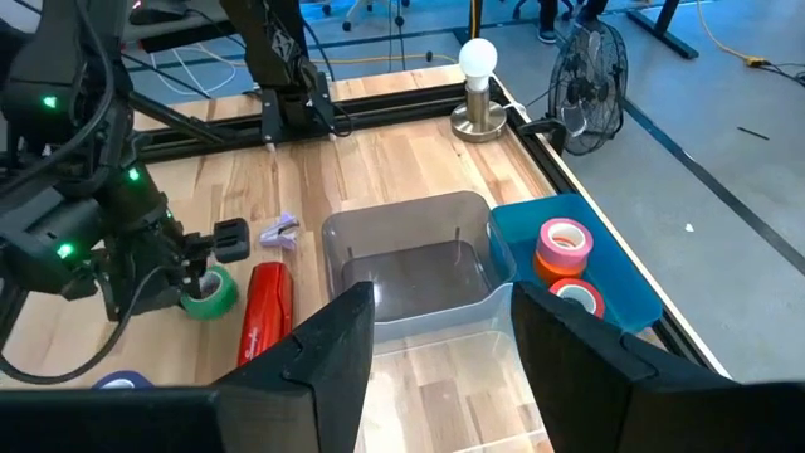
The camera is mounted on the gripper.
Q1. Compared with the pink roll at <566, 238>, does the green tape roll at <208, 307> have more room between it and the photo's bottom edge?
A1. No

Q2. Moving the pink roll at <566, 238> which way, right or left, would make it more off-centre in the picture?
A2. Right

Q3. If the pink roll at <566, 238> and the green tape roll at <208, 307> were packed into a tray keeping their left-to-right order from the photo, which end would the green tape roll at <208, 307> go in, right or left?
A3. Left

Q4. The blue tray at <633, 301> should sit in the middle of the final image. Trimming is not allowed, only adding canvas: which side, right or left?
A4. Right

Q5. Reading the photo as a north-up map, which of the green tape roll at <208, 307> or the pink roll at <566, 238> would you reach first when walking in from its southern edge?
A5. The green tape roll

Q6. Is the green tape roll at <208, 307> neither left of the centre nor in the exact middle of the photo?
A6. No

